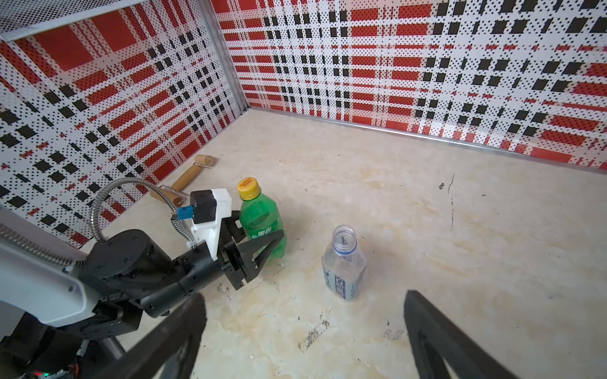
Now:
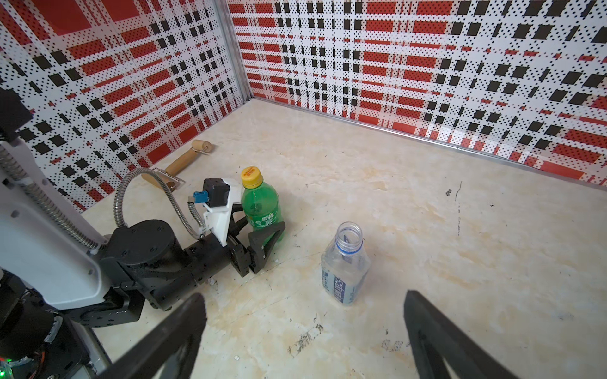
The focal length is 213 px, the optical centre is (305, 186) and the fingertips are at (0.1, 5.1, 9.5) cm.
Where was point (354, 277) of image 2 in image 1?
[353, 275]
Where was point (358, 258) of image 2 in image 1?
[356, 256]
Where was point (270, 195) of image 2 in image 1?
[267, 204]
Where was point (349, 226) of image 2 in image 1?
[344, 229]
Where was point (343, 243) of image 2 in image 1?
[339, 245]
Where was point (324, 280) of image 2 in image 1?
[326, 279]
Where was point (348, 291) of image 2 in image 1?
[349, 288]
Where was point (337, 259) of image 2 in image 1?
[336, 260]
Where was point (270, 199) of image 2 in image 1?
[267, 209]
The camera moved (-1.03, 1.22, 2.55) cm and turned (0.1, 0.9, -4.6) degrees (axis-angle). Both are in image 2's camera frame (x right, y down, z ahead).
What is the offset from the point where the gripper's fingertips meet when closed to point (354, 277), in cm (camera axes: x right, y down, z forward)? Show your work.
Match in image 1: (353, 275)
Lens distortion: small
Without the rotation = (353, 275) rotated by (-0.1, -0.9, 4.6) degrees = (342, 279)
Parallax in x = 342 - 354 = -12 px
Pixels from centre = 342 - 305 = 37 px
Depth = (focal length * move right - pixels from centre * move ahead) / parallax = (213 * (-1.03) - 37 * 2.55) / (-12) = (-219.39 - 94.35) / (-12) = -313.74 / (-12) = 26.1 cm
Right of the camera: about 6.1 cm
Down from the camera: about 10.4 cm
Offset = (right, down, depth) - fingertips = (6.1, 10.4, 26.1) - (0.1, 5.1, 9.5) = (6.0, 5.3, 16.6) cm
Between the fingers? no
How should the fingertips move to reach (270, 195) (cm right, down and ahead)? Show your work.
Match in image 1: (267, 204)
Lens distortion: small
Without the rotation = (267, 204) rotated by (-0.1, -0.9, 4.6) degrees = (262, 201)
Parallax in x = 262 - 270 = -8 px, too small to triangulate
Depth by eye: about 35.3 cm
Right of the camera = (x - centre x) * depth / focal length = (270 - 305) * 35.3 / 213 = -5.8 cm
Down from the camera = (y - centre y) * depth / focal length = (195 - 186) * 35.3 / 213 = 1.5 cm
Offset = (right, down, depth) - fingertips = (-5.8, 1.5, 35.3) - (0.1, 5.1, 9.5) = (-5.9, -3.6, 25.8) cm
Between the fingers? no
